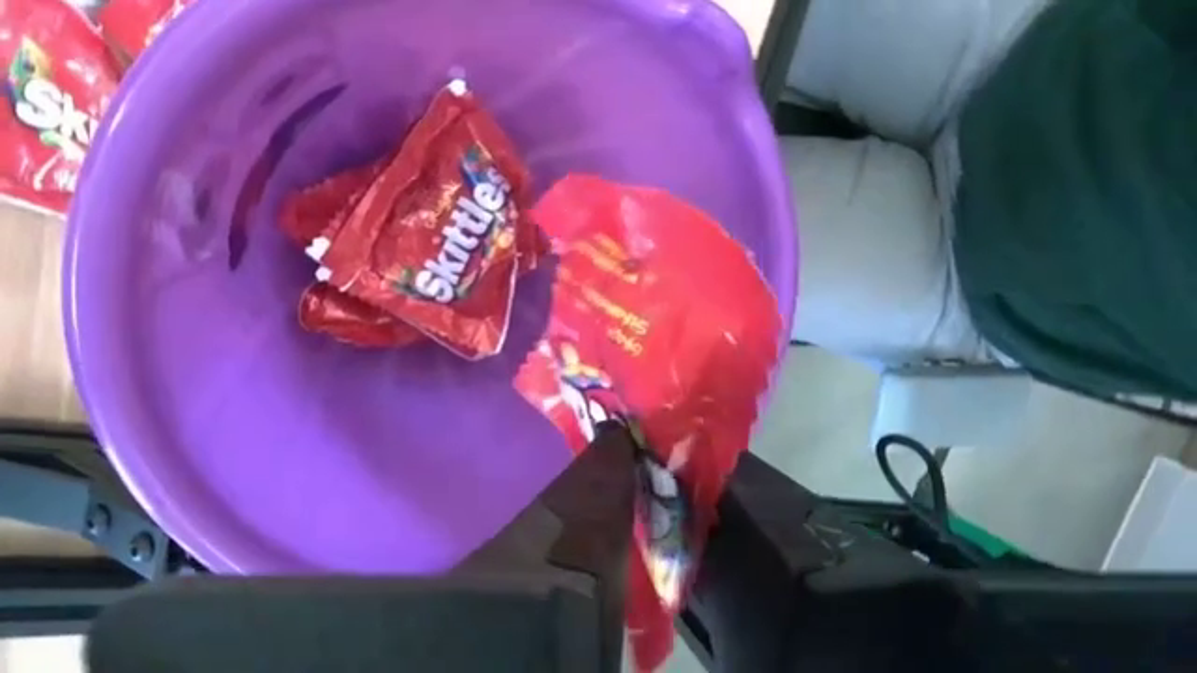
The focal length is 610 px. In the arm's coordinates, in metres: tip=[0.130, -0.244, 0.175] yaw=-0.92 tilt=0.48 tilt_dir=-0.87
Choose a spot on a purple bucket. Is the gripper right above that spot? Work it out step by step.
Purple bucket: pixel (225, 449)
Going straight down, the gripper lands at: (478, 304)
Offset right in the picture ≈ -0.076 m
Offset up in the picture ≈ -0.015 m
Picture right, in the arm's axes = (cos(yaw), sin(yaw)) = (cos(-0.92), sin(-0.92)) = (0.606, -0.796)
Picture up, in the arm's axes = (-sin(yaw), cos(yaw)) = (0.796, 0.606)
Move = offset right · picture right + offset up · picture up = -0.076 · (0.606, -0.796) + (-0.015) · (0.796, 0.606) = (-0.058, 0.051) m
Goal = tip + move = (0.130, -0.244) + (-0.058, 0.051) = (0.072, -0.193) m
Distance to move = √((-0.058)² + 0.051²) = 0.077 m
Lined up (within 0.02 m)? 0.077 ≥ 0.02, so no
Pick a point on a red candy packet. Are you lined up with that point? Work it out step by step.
Red candy packet: pixel (655, 365)
Going straight down, the gripper lands at: (478, 304)
Offset right in the picture ≈ -0.008 m, ignoring height (the point only appears right of the landing spot because of the viewpoint)
Offset up in the picture ≈ 0.020 m, ignoring height (the point only appears below the landing spot because of the viewpoint)
Picture right, in the arm's axes = (cos(yaw), sin(yaw)) = (cos(-0.92), sin(-0.92)) = (0.606, -0.796)
Picture up, in the arm's axes = (-sin(yaw), cos(yaw)) = (0.796, 0.606)
Move = offset right · picture right + offset up · picture up = -0.008 · (0.606, -0.796) + 0.020 · (0.796, 0.606) = (0.011, 0.018) m
Goal = tip + move = (0.130, -0.244) + (0.011, 0.018) = (0.141, -0.226) m
Distance to move = √(0.011² + 0.018²) = 0.021 m
Lined up (within 0.02 m)? 0.021 ≥ 0.02, so no
